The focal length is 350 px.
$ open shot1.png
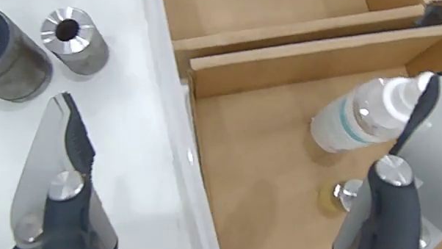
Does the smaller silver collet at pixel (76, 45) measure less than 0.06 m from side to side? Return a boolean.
true
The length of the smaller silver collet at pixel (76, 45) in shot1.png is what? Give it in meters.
~0.057 m
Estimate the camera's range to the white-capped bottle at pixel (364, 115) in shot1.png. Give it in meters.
~0.215 m
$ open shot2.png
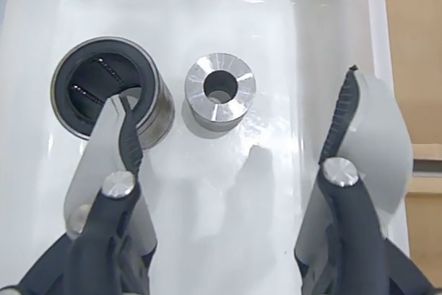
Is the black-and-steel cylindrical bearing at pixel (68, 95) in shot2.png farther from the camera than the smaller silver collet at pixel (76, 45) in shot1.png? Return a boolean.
false
